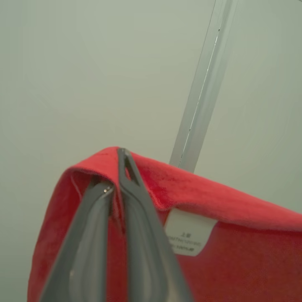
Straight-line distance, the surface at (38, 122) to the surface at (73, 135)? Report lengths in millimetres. 78
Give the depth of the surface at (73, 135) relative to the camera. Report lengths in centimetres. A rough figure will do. 43
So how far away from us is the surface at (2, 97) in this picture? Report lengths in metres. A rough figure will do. 0.35
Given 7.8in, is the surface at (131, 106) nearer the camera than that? no
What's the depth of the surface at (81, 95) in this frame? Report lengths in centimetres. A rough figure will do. 41
